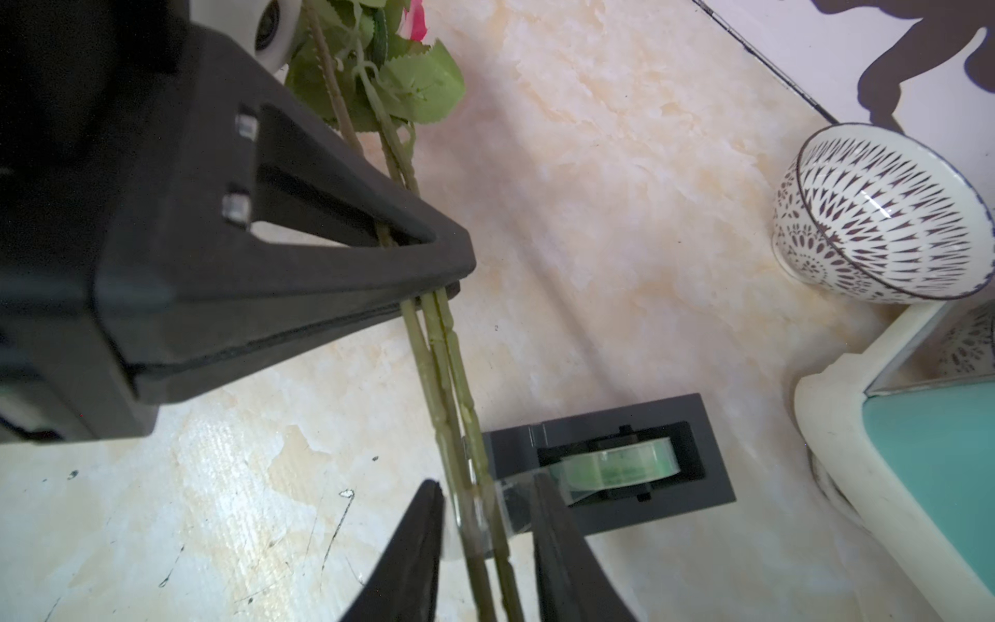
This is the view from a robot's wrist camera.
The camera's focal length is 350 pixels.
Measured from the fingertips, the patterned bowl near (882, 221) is 0.331 metres away.
